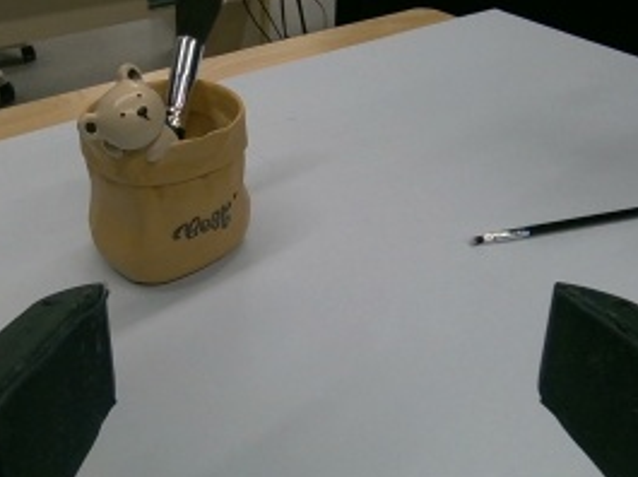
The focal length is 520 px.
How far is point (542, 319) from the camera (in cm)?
26.2
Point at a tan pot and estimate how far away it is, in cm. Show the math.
Location: (172, 203)
Opposite edges: (91, 190), (242, 175)
Apparent size = √((242 - 91)² + (190 - 175)²) = 152 px
True size ≈ 7.3 cm
Depth = focal length · true size / apparent size = 520 · 7.3 / 152 = 25.0 cm
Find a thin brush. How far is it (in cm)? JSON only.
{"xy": [196, 15], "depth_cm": 26.1}
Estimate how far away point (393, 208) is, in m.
0.327
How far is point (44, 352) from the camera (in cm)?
7.3
